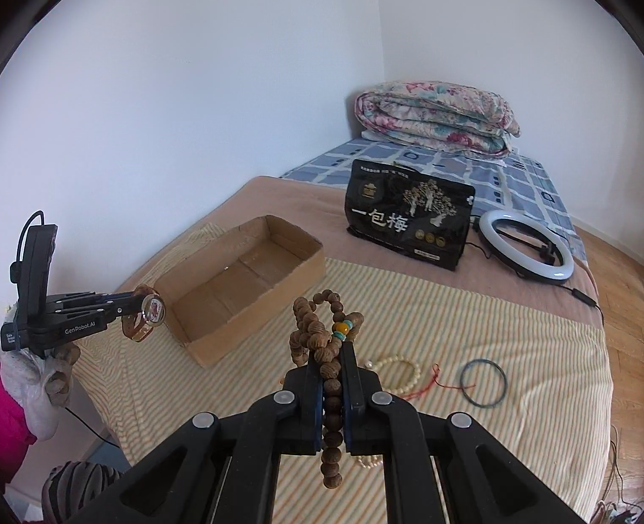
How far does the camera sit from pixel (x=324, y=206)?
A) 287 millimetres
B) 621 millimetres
B)
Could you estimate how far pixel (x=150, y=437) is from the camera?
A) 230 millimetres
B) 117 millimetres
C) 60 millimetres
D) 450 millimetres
A)
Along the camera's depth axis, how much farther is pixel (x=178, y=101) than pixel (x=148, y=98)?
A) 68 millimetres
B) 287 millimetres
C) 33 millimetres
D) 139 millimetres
A)
